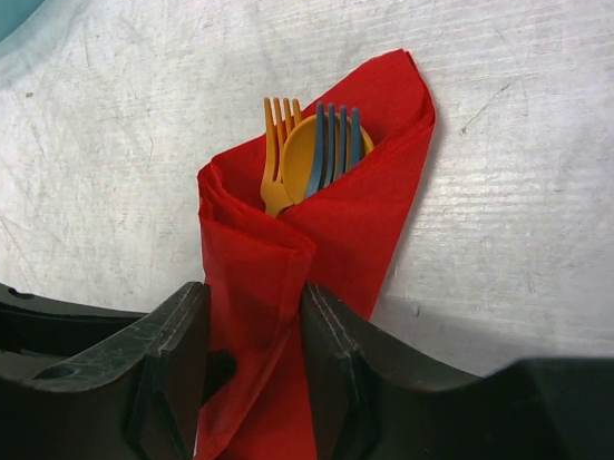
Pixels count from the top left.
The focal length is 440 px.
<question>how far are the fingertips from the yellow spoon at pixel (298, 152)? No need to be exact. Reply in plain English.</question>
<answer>Straight-line range from the fingertips to the yellow spoon at pixel (298, 152): 6 centimeters.</answer>
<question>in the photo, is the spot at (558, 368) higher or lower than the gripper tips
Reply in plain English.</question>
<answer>In the photo, the spot at (558, 368) appears lower than the gripper tips.</answer>
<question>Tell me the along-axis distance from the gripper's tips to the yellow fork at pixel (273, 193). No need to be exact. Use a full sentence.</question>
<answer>Along the tool axis, the yellow fork at pixel (273, 193) sits beyond the tool tip by 5 centimeters.</answer>
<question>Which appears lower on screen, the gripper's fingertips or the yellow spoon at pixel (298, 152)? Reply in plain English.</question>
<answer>The gripper's fingertips are lower in the photo.</answer>
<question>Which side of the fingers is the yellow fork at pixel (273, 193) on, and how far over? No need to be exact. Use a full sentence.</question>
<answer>The lateral move that lines the hand up with the yellow fork at pixel (273, 193) is 1 centimeter to the right.</answer>
